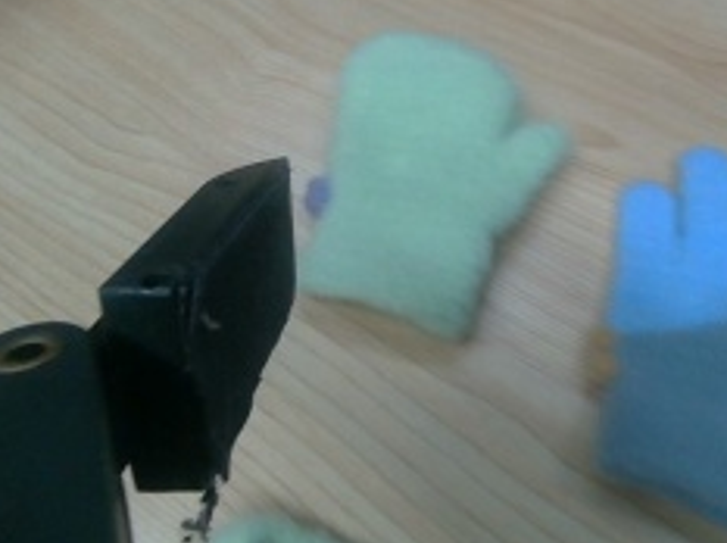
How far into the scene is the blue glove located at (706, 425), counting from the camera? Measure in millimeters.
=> Approximately 186 millimeters.
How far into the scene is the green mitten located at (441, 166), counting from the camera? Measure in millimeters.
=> Approximately 231 millimeters.
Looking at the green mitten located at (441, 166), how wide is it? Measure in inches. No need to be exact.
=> About 3 inches, judging by the image.
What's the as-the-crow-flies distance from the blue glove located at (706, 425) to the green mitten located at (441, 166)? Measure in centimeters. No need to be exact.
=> It's about 11 centimeters.
